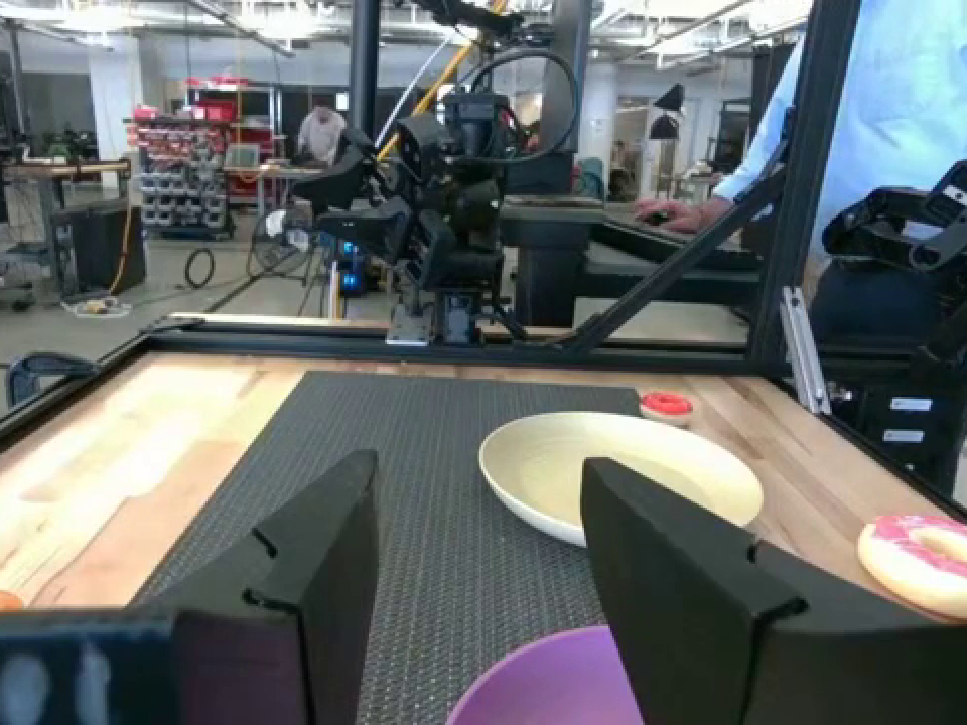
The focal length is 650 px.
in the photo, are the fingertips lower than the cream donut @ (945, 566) No.
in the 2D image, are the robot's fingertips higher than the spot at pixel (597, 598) Yes.
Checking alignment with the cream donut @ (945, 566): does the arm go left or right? I'm going with right.
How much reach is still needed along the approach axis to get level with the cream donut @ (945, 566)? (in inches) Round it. It's 8 inches.
